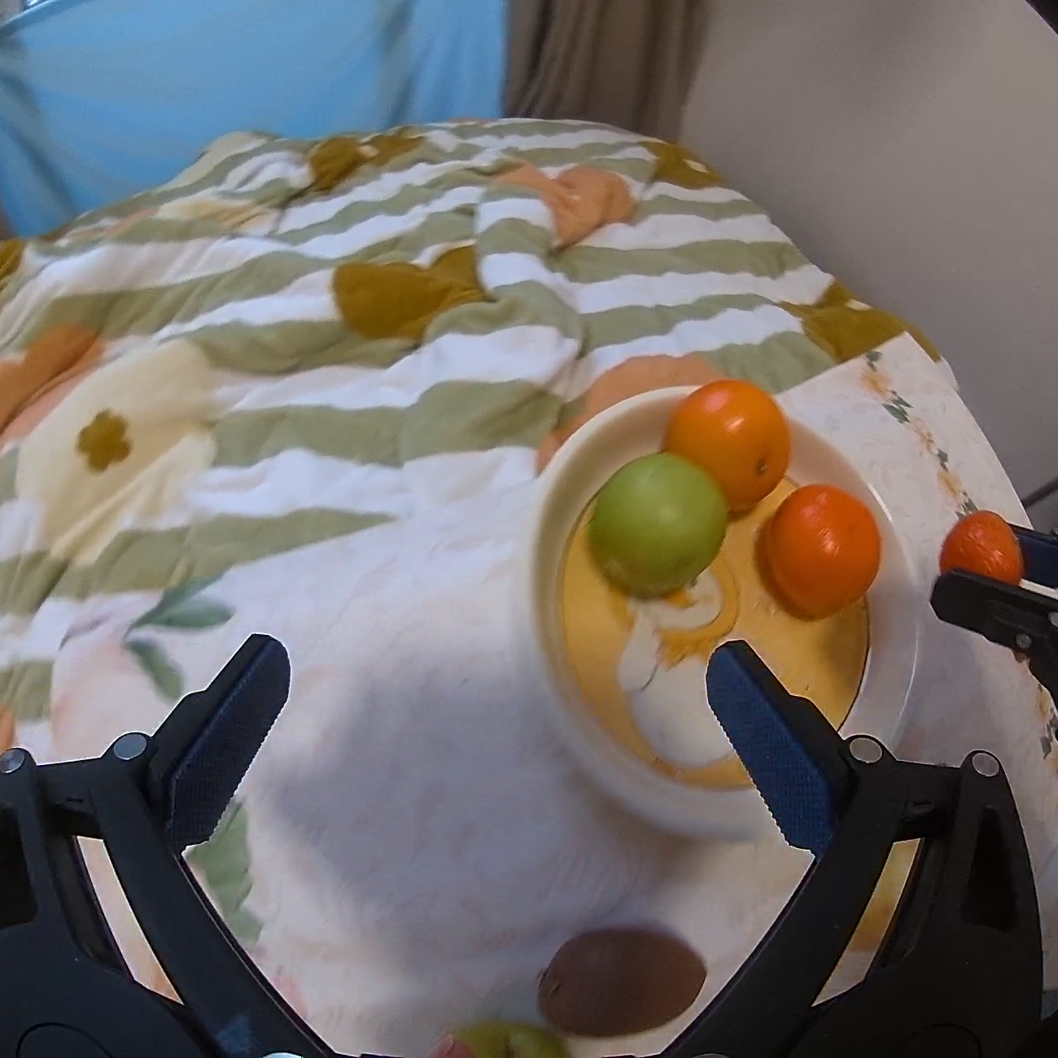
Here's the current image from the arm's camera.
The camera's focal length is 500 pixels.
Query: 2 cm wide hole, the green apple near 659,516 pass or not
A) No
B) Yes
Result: A
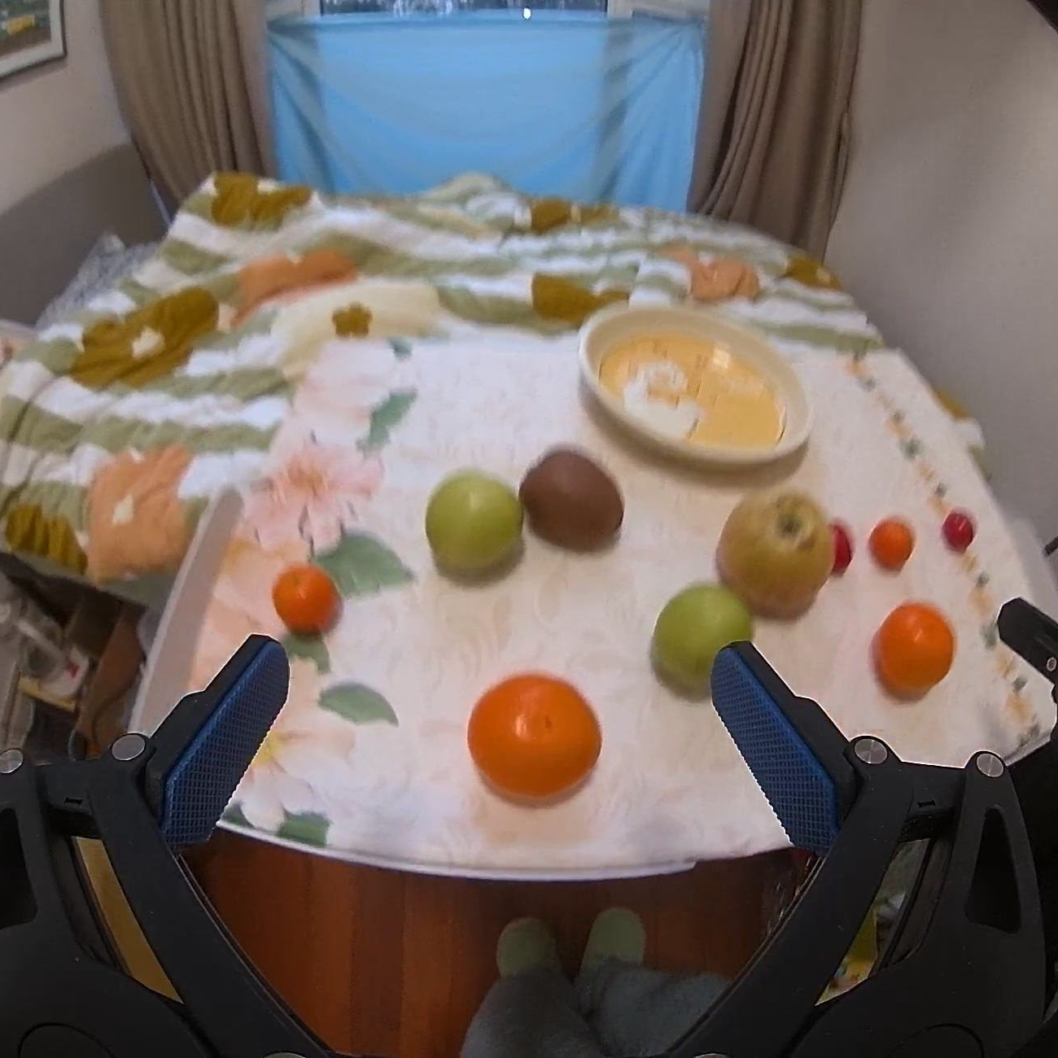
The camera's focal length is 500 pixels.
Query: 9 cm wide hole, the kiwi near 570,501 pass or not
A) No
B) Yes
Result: B
